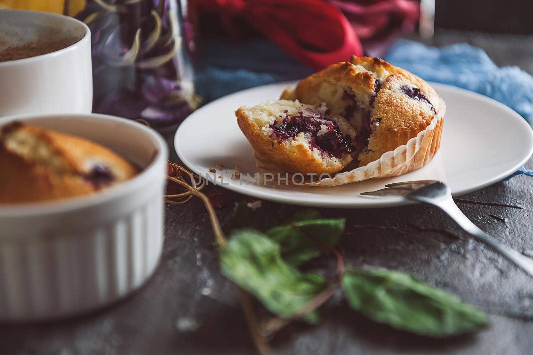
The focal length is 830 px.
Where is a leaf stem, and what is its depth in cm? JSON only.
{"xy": [223, 244], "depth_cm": 33.7}
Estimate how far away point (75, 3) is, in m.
0.432
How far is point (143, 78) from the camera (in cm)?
46.1
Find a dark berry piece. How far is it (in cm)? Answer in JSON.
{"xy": [417, 95], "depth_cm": 41.3}
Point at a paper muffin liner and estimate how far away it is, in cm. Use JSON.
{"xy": [386, 161], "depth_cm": 39.2}
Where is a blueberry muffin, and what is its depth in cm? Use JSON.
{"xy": [372, 103], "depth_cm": 41.0}
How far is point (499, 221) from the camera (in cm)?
38.1
